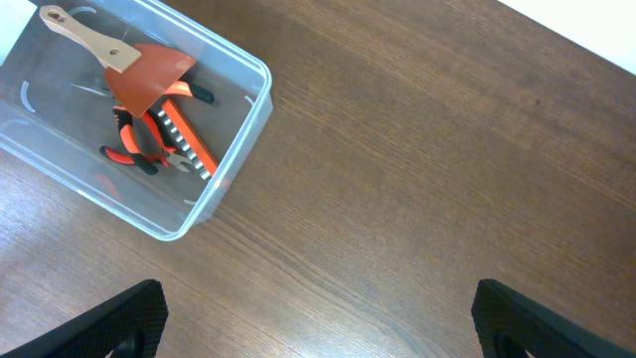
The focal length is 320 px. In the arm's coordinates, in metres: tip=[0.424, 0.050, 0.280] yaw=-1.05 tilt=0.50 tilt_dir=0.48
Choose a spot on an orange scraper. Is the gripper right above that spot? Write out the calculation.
Orange scraper: at (146, 66)
Going straight down, the gripper lands at: (310, 224)
Offset right in the picture ≈ -0.190 m
Offset up in the picture ≈ 0.183 m
Picture right, in the arm's axes = (cos(yaw), sin(yaw)) = (cos(-1.05), sin(-1.05)) = (0.498, -0.867)
Picture up, in the arm's axes = (-sin(yaw), cos(yaw)) = (0.867, 0.498)
Move = offset right · picture right + offset up · picture up = -0.190 · (0.498, -0.867) + 0.183 · (0.867, 0.498) = (0.064, 0.256) m
New position = tip + move = (0.424, 0.050) + (0.064, 0.256) = (0.488, 0.306) m
Length of the move = √(0.064² + 0.256²) = 0.264 m
Lined up (within 0.02 m)? 0.264 ≥ 0.02, so no
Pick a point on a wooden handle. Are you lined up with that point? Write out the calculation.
Wooden handle: at (113, 53)
Going straight down, the gripper lands at: (310, 224)
Offset right in the picture ≈ -0.231 m
Offset up in the picture ≈ 0.199 m
Picture right, in the arm's axes = (cos(yaw), sin(yaw)) = (cos(-1.05), sin(-1.05)) = (0.498, -0.867)
Picture up, in the arm's axes = (-sin(yaw), cos(yaw)) = (0.867, 0.498)
Move = offset right · picture right + offset up · picture up = -0.231 · (0.498, -0.867) + 0.199 · (0.867, 0.498) = (0.057, 0.299) m
New position = tip + move = (0.424, 0.050) + (0.057, 0.299) = (0.481, 0.349) m
Length of the move = √(0.057² + 0.299²) = 0.304 m
Lined up (within 0.02 m)? 0.304 ≥ 0.02, so no
